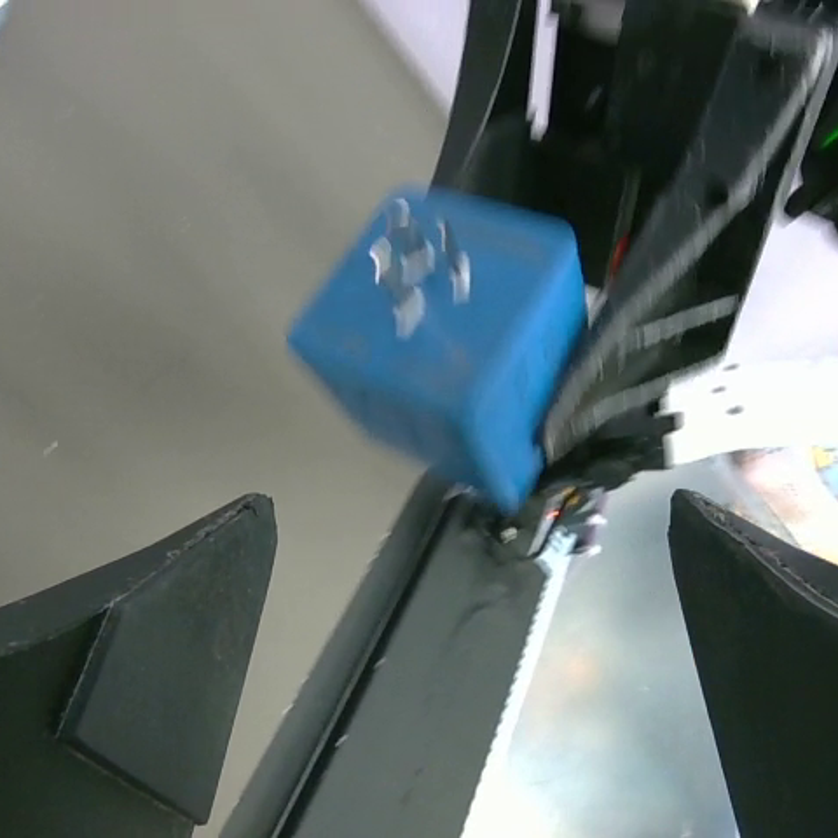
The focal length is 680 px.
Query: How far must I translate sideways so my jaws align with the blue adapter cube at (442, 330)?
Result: 0.3 inches left
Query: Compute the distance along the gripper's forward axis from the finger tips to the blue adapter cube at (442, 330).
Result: 1.6 inches
